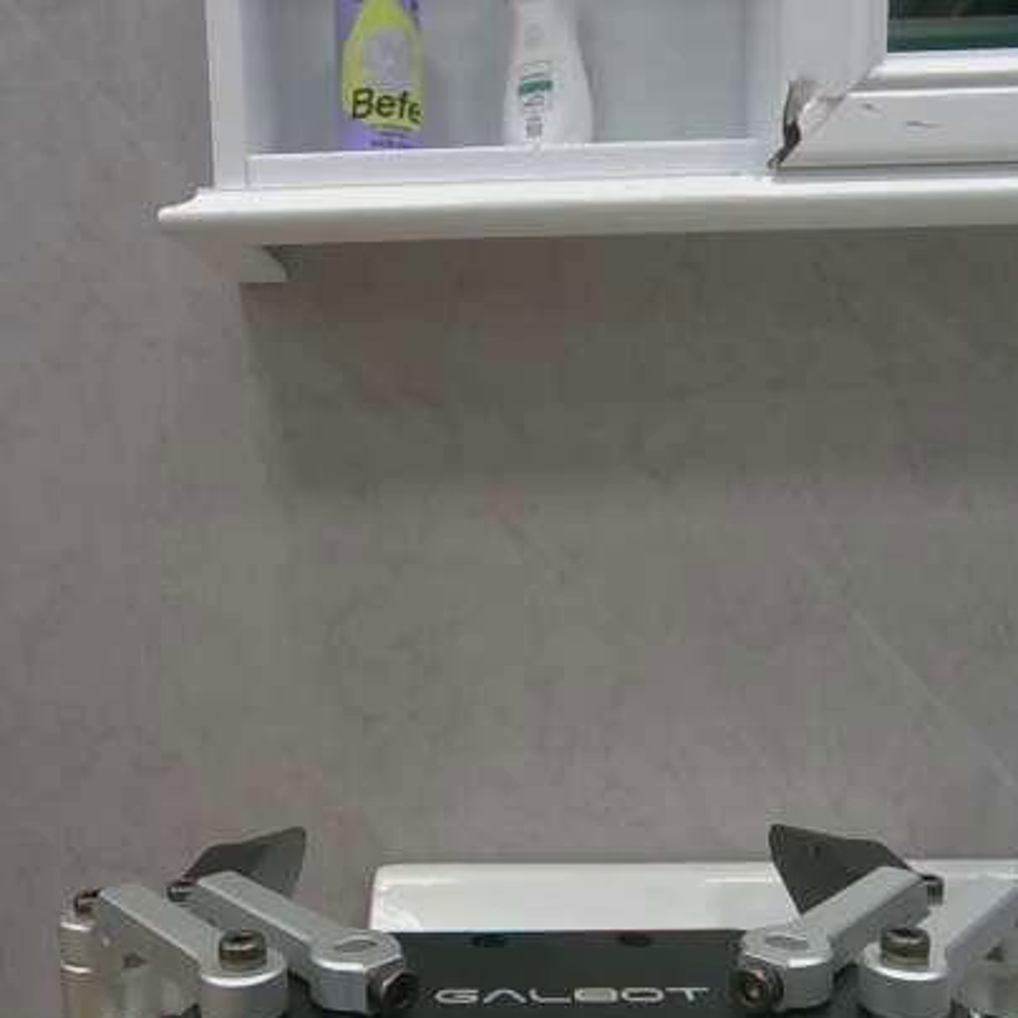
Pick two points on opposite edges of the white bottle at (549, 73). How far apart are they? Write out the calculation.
Physical span ~ 3.9 cm
Edge pixels: (510, 73), (585, 73)
Span in the image = 585 - 510 = 75 px
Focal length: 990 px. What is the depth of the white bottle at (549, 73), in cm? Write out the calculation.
Depth = focal length * physical span / span in the image = 990 * 3.9 / 75 = 51.5 cm
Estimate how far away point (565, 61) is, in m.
0.50
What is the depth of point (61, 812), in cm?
64.0
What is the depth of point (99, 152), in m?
0.58
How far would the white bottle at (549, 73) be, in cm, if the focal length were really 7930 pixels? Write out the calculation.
Depth = focal length * physical span / span in the image = 7930 * 3.9 / 75 = 412.4 cm
